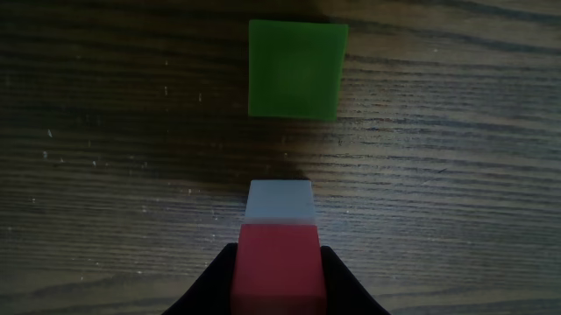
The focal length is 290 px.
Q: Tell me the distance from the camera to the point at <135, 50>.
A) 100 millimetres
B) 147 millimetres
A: A
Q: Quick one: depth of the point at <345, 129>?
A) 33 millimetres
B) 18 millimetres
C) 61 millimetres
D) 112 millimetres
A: D
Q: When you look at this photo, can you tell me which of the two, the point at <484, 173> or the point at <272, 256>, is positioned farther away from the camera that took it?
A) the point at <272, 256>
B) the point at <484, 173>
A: B
